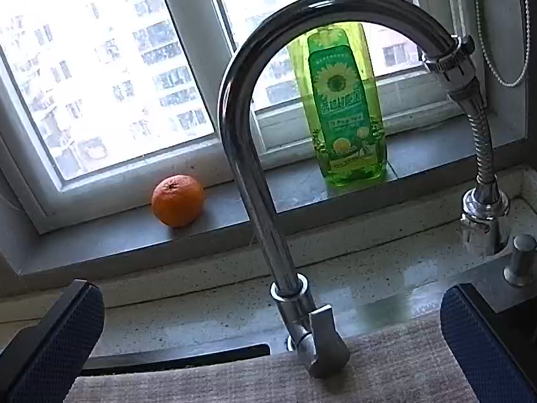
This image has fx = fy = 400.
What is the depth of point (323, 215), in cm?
50.8
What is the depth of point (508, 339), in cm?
7.6
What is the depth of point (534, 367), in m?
0.065
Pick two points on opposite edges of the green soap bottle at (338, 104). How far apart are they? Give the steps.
True span ≈ 8.8 cm
Opposite edges: (305, 113), (377, 94)
Apparent span = √((377 - 305)² + (113 - 94)²) = 74 px
